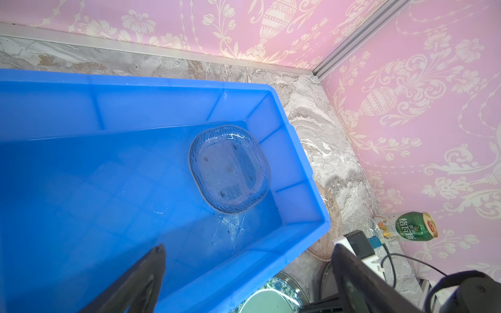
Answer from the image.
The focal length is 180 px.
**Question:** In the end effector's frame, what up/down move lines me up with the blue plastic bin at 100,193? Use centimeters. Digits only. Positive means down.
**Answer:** 4.9

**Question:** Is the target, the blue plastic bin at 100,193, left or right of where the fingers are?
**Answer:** left

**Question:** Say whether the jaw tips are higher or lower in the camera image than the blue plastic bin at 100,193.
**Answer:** lower

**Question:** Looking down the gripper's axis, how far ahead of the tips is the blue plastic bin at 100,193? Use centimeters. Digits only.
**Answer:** 11.1

